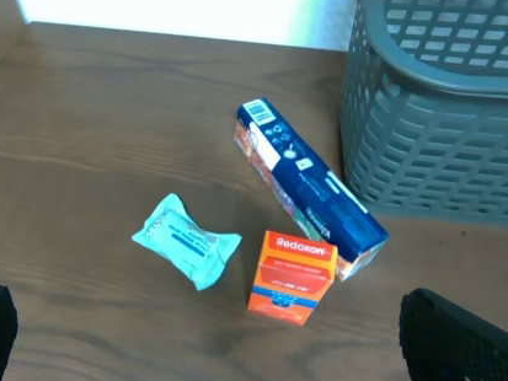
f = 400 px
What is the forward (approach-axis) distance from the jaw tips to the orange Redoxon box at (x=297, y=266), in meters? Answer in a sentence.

In the pointing direction, the distance still to close between the jaws and the orange Redoxon box at (x=297, y=266) is 0.215 m.

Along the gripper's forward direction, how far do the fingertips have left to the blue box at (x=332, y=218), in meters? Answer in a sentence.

Only counting the approach direction, the blue box at (x=332, y=218) is forward of the fingertip plane by 0.326 m.

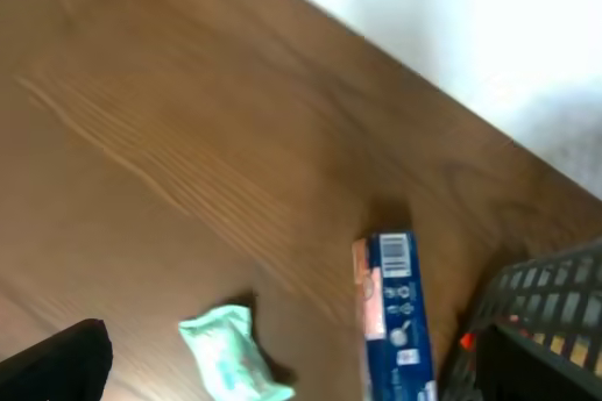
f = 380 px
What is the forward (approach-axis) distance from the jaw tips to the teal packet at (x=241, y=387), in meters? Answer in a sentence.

In the pointing direction, the distance still to close between the jaws and the teal packet at (x=241, y=387) is 0.195 m.

